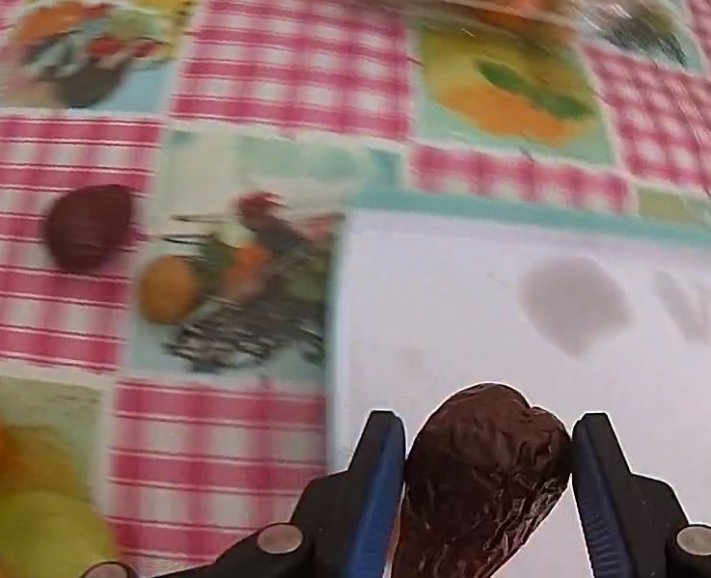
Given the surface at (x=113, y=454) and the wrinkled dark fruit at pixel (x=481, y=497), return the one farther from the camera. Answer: The surface at (x=113, y=454).
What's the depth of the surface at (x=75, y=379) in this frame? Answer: 8.7 in.
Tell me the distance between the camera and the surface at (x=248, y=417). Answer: 8.9 in.
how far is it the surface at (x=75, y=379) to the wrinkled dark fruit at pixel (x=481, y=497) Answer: 7.1 in.
